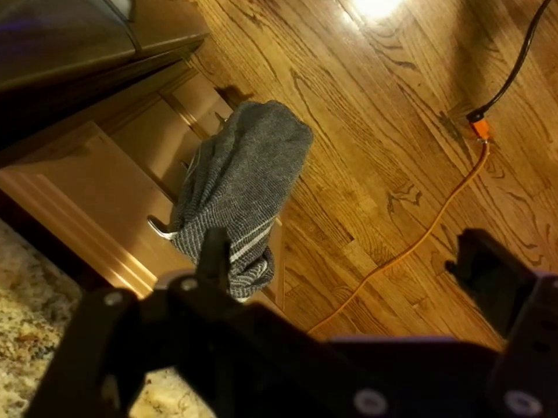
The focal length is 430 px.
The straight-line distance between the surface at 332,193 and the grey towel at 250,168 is seventy-five centimetres.
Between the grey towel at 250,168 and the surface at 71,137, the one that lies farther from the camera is the grey towel at 250,168.
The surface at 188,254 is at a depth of thirty-seven centimetres.
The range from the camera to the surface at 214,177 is forty-four centimetres.
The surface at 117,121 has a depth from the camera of fifty-two centimetres.
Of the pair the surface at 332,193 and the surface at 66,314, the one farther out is the surface at 332,193.
